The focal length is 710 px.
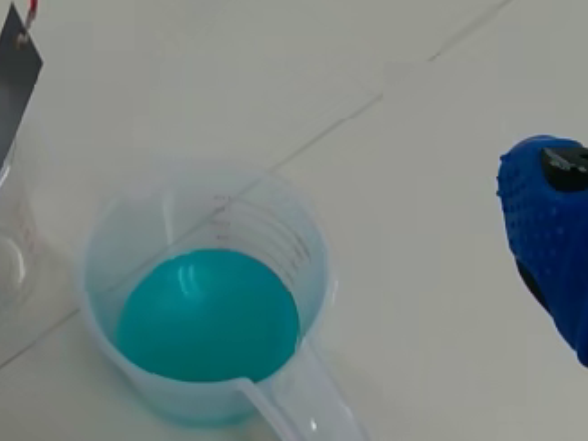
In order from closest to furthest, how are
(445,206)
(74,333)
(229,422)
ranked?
(229,422) → (74,333) → (445,206)

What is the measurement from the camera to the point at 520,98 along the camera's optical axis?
430 mm

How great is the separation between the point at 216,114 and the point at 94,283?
6.22 inches

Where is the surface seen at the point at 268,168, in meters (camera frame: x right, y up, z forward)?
(-0.014, 0.030, 0.395)

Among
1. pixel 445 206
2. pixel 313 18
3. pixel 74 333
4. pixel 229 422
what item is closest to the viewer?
pixel 229 422

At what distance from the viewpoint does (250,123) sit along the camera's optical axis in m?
0.412

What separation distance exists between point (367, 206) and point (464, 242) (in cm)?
5.4

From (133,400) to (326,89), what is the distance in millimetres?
213

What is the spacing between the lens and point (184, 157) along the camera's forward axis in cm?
39.7

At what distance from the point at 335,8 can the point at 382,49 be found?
0.158 feet

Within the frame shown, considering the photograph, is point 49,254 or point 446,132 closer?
point 49,254

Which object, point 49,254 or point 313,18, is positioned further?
point 313,18

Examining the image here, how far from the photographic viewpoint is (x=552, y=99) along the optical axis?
1.411 feet

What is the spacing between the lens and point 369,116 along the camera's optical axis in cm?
41.8

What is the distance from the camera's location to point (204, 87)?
0.426m

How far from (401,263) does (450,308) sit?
33 millimetres

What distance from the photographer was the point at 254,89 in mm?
427

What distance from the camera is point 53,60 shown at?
43.1cm

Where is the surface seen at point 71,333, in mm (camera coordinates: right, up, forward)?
(-105, -53, 337)

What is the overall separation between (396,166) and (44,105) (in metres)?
0.211

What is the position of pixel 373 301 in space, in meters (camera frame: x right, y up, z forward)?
(0.039, -0.039, 0.355)

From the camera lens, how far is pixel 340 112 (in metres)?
0.419

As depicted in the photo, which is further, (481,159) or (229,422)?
(481,159)
